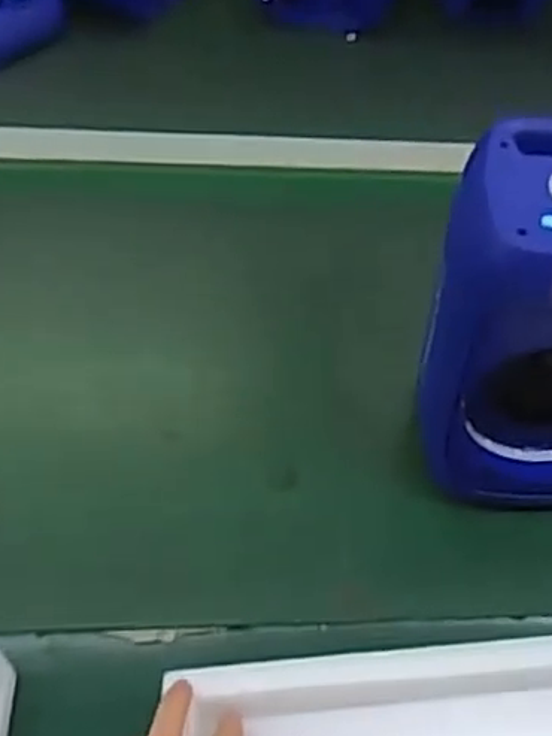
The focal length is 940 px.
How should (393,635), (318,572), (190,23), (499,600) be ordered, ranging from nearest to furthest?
(393,635) → (499,600) → (318,572) → (190,23)

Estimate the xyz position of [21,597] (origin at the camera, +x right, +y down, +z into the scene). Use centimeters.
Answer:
(-23.6, 21.5, 91.3)

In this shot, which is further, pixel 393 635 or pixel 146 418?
pixel 146 418

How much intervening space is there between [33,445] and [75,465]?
4.5cm

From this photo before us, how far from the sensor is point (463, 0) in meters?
1.202

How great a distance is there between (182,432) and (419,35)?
0.627 m

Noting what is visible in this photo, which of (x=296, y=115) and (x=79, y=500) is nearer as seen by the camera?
(x=79, y=500)

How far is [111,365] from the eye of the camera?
0.962m

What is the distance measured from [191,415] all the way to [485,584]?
372 millimetres

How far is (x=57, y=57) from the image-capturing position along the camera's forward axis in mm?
1174

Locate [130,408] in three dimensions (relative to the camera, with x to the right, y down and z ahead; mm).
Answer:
(-144, 40, 960)

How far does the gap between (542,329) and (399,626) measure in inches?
9.08

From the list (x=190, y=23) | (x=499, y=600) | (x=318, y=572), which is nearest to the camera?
(x=499, y=600)

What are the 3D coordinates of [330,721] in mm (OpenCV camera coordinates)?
(36, 226, 609)

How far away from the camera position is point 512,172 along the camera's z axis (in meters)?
0.603

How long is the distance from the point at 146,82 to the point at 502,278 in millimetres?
777

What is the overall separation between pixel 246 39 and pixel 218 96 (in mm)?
81

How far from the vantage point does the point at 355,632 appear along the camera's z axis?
0.647m

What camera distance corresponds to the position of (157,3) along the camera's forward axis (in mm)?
1166

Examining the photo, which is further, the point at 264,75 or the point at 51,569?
the point at 264,75

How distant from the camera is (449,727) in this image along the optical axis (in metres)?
0.615

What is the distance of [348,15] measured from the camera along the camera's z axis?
1183 mm

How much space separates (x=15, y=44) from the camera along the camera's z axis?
3.697ft
